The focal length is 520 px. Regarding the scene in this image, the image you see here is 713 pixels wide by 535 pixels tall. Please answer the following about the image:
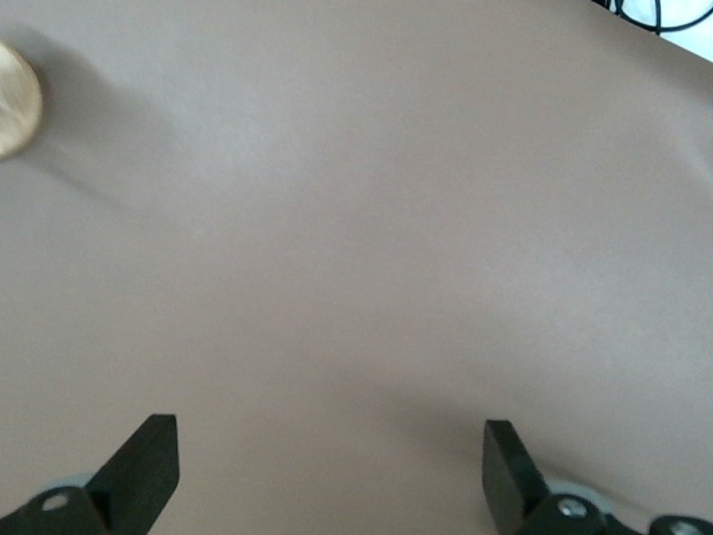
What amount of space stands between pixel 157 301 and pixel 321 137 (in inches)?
10.04

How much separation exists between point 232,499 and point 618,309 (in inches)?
19.14

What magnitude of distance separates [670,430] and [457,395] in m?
0.250

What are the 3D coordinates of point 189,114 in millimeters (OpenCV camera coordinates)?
(-180, -165, 559)

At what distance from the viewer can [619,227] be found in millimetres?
572

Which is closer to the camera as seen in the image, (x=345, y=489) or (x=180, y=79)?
(x=180, y=79)

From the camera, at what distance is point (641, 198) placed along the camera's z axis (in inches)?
22.40

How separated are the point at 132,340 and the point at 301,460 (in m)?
0.232

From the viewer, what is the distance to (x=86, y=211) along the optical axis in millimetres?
569

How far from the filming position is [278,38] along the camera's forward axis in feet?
1.812

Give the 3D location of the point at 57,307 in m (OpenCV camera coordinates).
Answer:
(-0.331, 0.043, 0.578)

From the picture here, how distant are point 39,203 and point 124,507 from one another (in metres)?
0.548

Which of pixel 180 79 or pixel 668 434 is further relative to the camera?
pixel 668 434

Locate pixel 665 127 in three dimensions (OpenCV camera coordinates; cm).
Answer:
(34.1, -15.5, 56.0)

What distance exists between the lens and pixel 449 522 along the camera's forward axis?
0.602 m

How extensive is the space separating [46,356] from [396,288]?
1.305ft

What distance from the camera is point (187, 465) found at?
0.596 meters

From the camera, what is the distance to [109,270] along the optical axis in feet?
1.886

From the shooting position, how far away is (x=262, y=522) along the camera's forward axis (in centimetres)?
60.2

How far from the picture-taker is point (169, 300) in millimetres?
578
